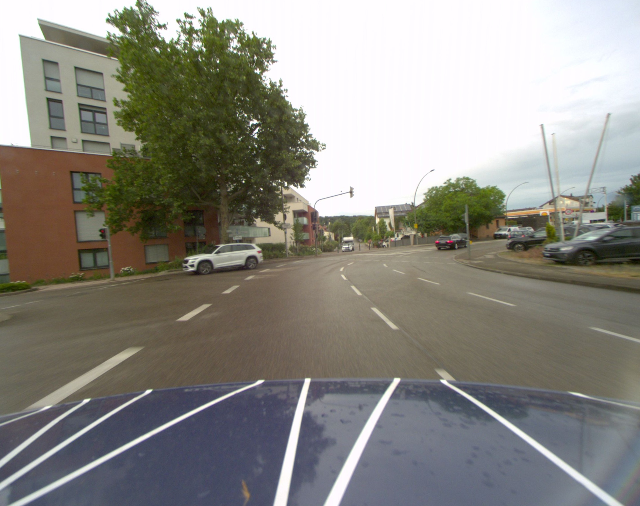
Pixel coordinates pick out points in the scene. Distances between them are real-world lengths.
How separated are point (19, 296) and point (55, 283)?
5889 millimetres

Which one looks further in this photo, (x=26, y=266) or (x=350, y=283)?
(x=26, y=266)

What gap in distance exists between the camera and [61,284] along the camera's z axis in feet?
54.9

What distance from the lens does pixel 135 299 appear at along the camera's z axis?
8.70 m

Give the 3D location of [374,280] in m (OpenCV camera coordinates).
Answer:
(2.21, 1.13, 10.90)

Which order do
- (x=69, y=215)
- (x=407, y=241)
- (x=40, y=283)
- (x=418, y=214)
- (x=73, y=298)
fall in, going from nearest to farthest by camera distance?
(x=73, y=298) → (x=40, y=283) → (x=69, y=215) → (x=407, y=241) → (x=418, y=214)

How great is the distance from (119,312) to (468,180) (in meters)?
49.3

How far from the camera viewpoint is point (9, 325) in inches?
236

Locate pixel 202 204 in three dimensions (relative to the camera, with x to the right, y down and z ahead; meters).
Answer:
(-8.68, -3.60, 19.02)

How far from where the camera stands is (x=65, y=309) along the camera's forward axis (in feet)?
24.8

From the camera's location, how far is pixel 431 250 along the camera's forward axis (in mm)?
26835

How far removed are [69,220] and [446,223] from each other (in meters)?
45.1

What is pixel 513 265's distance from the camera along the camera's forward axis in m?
13.5

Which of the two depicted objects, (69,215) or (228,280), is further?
(69,215)

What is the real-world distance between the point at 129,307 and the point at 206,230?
40.9 ft

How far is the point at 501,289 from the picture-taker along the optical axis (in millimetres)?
8599

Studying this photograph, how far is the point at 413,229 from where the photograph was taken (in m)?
41.0

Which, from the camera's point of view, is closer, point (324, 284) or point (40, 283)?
point (324, 284)

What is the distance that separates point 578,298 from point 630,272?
3780mm

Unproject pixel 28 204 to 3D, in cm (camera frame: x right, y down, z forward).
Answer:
(-1975, -329, 1692)

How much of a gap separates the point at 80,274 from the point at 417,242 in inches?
1474

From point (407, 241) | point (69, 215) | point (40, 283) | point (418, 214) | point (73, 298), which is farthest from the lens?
point (418, 214)

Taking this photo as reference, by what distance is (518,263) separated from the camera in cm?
1383
